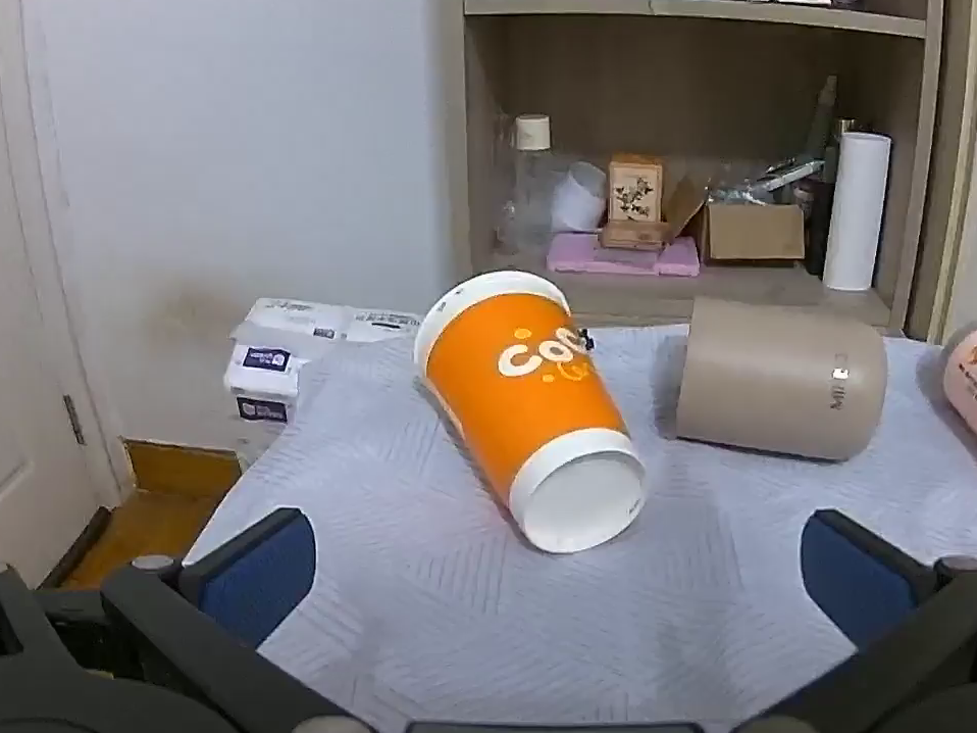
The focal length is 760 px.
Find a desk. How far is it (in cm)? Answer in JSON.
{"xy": [440, 628], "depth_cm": 27.8}
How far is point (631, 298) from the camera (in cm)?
79.9
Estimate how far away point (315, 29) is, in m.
1.030
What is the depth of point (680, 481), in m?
0.364
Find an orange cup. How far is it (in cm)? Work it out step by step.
Location: (531, 408)
Endpoints: (463, 448), (601, 377)
Span in pixels = √((601 - 463)² + (448 - 377)²) = 155 px
True span ≈ 7.1 cm
Distance from the camera = focal length × true span / span in pixels = 760 × 7.1 / 155 = 34.8 cm
